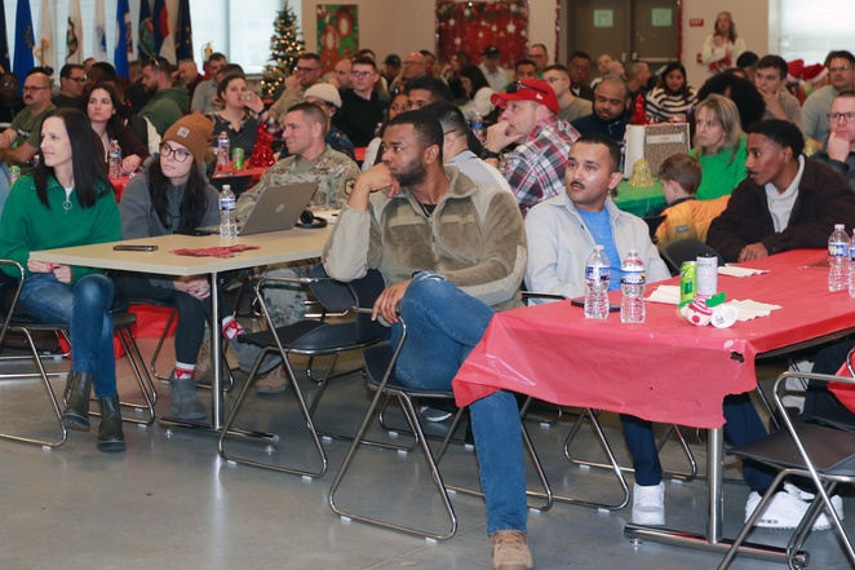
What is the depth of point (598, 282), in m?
4.18
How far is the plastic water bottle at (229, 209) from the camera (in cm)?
600.8
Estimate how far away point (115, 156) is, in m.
8.38
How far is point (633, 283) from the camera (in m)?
4.07
